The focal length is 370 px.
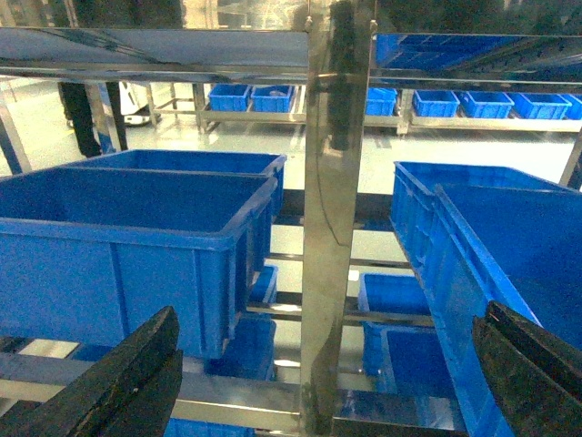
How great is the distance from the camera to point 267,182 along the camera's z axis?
0.681 metres

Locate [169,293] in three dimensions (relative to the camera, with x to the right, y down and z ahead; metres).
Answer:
(-0.154, 0.077, 0.434)

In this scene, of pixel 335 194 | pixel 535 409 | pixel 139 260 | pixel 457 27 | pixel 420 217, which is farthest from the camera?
pixel 420 217

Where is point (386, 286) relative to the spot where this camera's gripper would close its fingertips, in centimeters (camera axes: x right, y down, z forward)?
(25.7, 15.6, 104.0)

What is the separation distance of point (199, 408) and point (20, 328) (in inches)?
10.59

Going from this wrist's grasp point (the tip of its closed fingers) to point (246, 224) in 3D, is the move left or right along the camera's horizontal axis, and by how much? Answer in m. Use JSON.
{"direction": "left", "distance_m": 0.076}

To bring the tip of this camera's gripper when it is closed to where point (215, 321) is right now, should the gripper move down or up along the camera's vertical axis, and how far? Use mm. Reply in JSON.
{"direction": "down", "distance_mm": 91}

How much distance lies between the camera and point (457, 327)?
435 millimetres

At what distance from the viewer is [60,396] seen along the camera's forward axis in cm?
6.8

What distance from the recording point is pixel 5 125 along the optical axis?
1.039 meters

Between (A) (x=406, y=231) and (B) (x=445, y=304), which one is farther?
(A) (x=406, y=231)

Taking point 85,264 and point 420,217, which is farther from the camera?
point 420,217

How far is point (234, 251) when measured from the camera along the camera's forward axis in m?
0.443

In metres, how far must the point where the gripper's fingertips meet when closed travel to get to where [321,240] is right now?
0.194

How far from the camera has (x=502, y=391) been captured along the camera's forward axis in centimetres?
9.2

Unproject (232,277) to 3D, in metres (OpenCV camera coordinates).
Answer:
(-0.083, 0.060, 0.454)

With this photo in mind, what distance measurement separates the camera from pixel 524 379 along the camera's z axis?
84 mm

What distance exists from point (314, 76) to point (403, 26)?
61 mm

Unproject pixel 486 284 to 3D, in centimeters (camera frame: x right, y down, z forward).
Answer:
(18.0, 5.4, 35.4)

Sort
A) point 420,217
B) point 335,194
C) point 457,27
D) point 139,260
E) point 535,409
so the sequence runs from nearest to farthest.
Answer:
point 535,409 < point 457,27 < point 335,194 < point 139,260 < point 420,217

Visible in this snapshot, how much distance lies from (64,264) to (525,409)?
18.96 inches

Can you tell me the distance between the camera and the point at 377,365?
2.961 ft

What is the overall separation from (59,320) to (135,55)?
343 millimetres

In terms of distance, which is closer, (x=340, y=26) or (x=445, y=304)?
(x=340, y=26)

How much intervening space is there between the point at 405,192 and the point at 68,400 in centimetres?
81.0

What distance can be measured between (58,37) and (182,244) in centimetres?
21.1

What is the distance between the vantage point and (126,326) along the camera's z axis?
45.9cm
